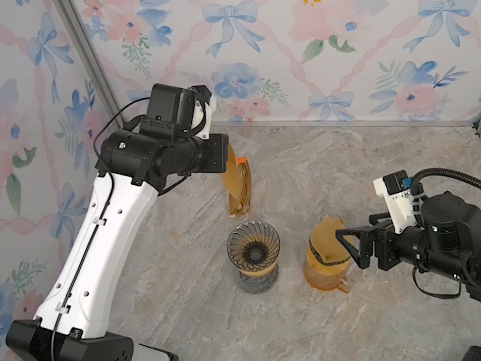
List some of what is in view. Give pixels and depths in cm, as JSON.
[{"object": "orange glass carafe", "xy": [328, 281], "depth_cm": 90.6}]
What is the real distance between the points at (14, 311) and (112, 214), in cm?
54.0
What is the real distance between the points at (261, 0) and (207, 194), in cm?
54.1
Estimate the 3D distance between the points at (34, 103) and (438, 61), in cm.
107.4
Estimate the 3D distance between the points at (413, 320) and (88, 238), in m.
0.724
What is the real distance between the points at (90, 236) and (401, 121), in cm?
109.5
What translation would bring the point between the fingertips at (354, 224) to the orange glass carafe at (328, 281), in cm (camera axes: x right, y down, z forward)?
-1.7, 17.4, 22.6
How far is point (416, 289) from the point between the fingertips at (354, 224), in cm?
15.0
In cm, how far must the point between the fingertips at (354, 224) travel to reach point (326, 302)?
29.3
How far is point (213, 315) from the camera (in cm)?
85.8
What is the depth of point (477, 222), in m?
0.476
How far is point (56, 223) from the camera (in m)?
0.926
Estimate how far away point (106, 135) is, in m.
1.210
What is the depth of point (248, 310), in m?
0.863
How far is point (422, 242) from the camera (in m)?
0.555
